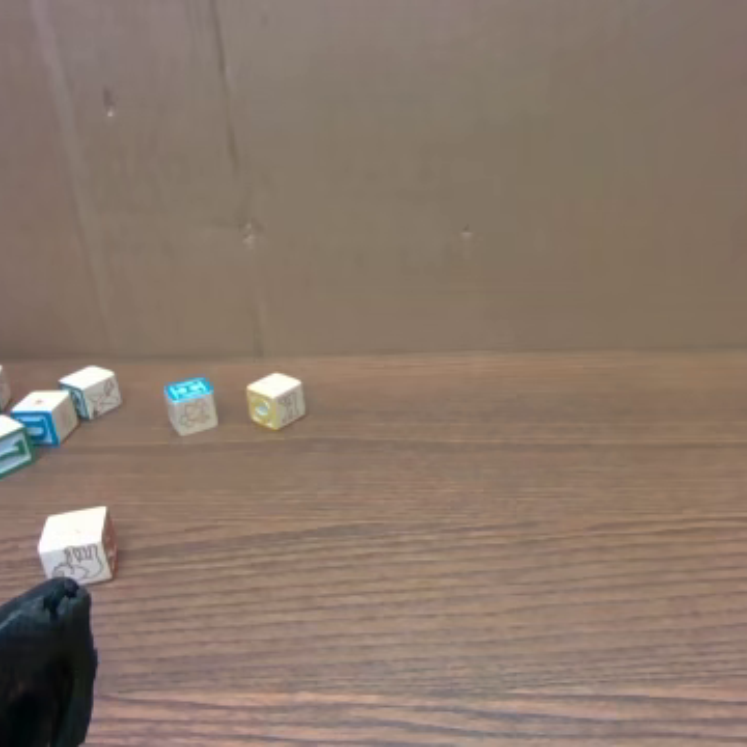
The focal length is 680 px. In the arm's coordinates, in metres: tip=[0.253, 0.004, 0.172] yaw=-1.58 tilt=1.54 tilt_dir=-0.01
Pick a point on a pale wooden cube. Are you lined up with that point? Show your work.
Pale wooden cube: pixel (79, 548)
Where the gripper would land, going straight down: below the picture
Offset right in the picture ≈ -0.195 m
Offset up in the picture ≈ 0.204 m
Picture right, in the arm's axes = (cos(yaw), sin(yaw)) = (cos(-1.58), sin(-1.58)) = (-0.009, -1.000)
Picture up, in the arm's axes = (-sin(yaw), cos(yaw)) = (1.000, -0.009)
Move = offset right · picture right + offset up · picture up = -0.195 · (-0.009, -1.000) + 0.204 · (1.000, -0.009) = (0.206, 0.193) m
Goal = tip + move = (0.253, 0.004) + (0.206, 0.193) = (0.459, 0.197) m
Distance to move = √(0.206² + 0.193²) = 0.282 m
Lined up (within 0.02 m)? 0.282 ≥ 0.02, so no
